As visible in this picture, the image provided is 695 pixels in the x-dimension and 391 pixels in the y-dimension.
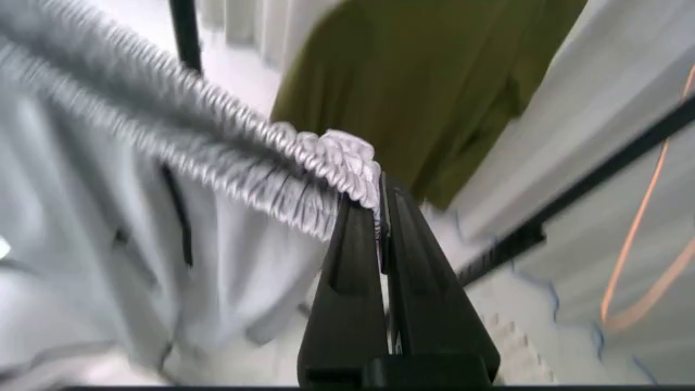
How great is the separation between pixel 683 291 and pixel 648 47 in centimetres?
68.1

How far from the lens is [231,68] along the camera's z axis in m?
1.55

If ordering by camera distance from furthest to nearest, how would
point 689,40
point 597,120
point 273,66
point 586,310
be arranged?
point 273,66 > point 586,310 > point 597,120 > point 689,40

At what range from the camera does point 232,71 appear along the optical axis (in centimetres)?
154.7

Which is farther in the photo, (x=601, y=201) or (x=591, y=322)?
(x=591, y=322)

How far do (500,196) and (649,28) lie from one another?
57.7cm

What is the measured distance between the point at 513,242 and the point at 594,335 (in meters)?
1.09

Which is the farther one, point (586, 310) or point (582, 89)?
point (586, 310)

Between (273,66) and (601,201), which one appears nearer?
(601,201)

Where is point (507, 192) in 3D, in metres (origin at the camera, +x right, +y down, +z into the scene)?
(0.535, -0.008, 1.144)

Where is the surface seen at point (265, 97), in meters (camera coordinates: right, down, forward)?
(-0.338, -0.423, 1.511)

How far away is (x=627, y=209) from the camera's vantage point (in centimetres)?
95.6

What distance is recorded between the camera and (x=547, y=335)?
1240 millimetres

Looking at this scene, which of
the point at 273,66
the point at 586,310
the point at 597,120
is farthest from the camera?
the point at 273,66

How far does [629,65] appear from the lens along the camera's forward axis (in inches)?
30.90

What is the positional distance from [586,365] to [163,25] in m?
2.20

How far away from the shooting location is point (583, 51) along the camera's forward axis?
82.8cm

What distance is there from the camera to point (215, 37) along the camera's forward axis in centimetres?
162.3

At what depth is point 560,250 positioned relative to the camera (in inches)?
46.62

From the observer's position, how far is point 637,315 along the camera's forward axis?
109.8 centimetres

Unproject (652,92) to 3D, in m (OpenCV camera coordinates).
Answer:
(0.706, -0.235, 0.789)

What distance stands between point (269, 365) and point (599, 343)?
116.6cm

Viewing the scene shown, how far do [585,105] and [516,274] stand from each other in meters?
0.70
